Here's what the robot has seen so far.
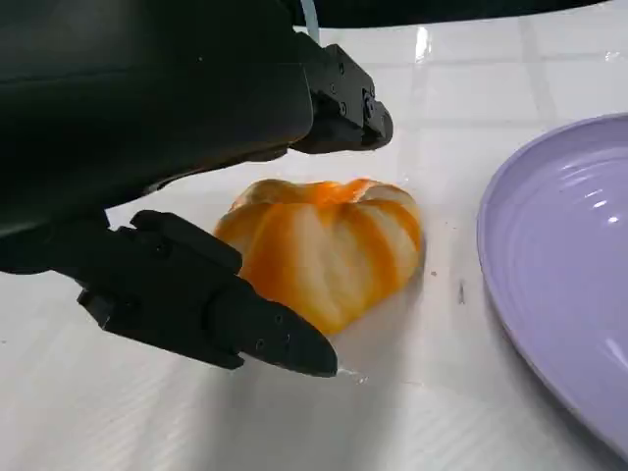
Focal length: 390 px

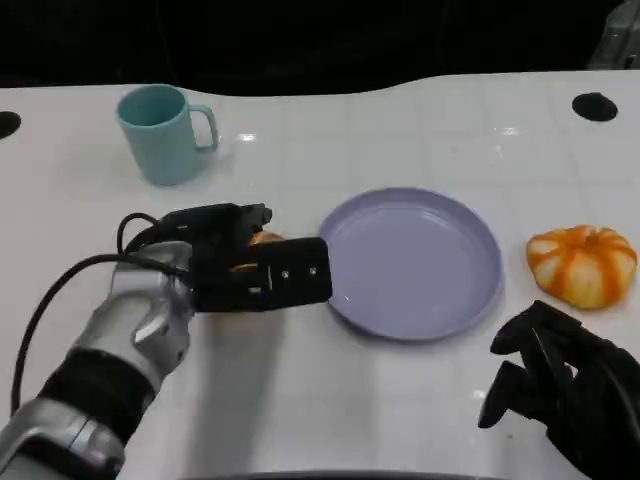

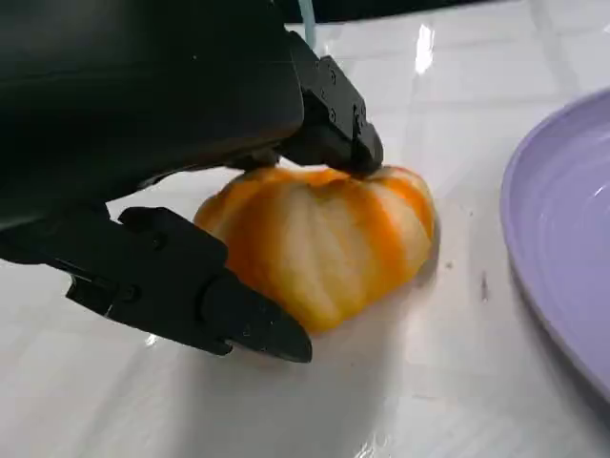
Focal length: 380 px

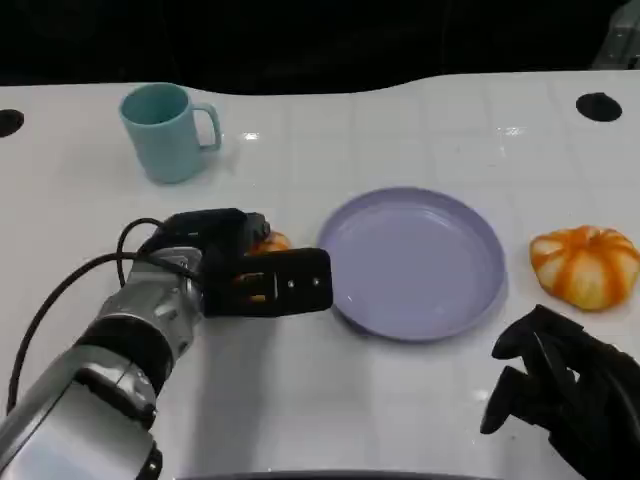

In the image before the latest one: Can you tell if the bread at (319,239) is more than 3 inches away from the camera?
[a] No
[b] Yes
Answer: b
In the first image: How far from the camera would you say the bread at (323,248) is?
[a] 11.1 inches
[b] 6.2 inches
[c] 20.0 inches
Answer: b
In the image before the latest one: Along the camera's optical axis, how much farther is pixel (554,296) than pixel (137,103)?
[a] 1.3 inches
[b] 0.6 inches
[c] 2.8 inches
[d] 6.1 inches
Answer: c
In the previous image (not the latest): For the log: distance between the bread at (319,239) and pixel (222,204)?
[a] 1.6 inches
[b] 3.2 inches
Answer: a
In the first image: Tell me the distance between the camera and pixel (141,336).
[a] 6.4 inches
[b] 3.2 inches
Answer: b
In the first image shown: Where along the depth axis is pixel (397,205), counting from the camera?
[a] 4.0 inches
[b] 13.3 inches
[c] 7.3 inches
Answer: c
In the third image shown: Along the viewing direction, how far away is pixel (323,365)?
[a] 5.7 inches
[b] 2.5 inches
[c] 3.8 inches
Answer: a
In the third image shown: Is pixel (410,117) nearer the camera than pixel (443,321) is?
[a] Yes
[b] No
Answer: b
